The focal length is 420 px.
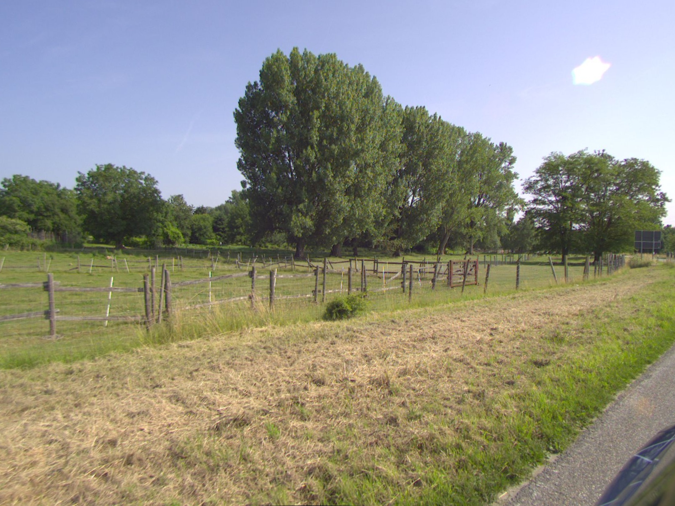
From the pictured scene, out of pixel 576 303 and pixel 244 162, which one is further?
pixel 244 162

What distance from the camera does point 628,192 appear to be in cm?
6496

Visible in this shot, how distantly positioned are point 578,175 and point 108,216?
81.4 m

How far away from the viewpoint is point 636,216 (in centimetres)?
6424

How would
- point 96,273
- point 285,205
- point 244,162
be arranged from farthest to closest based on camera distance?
point 244,162, point 285,205, point 96,273

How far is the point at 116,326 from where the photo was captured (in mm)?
10467

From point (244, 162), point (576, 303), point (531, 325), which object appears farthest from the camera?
point (244, 162)

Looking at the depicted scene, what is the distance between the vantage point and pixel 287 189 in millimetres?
58617

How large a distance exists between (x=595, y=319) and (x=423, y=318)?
352cm

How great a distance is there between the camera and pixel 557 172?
6965cm

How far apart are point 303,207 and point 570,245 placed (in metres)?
43.4

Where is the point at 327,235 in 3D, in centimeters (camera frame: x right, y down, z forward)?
(-160, -258, 6420)

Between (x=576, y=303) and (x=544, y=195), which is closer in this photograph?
(x=576, y=303)

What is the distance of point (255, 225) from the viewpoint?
69.2 m

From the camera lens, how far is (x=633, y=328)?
25.7ft

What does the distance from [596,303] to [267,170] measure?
182 feet

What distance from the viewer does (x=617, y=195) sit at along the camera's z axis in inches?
2550

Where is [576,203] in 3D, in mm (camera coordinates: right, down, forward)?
(36119, -7250, 66082)

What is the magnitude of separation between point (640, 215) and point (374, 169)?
130 ft

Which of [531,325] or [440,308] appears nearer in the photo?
[531,325]

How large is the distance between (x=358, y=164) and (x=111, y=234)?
4591 centimetres

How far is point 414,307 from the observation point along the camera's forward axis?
13.4m

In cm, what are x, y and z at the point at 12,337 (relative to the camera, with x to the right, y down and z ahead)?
(-730, 183, 895)
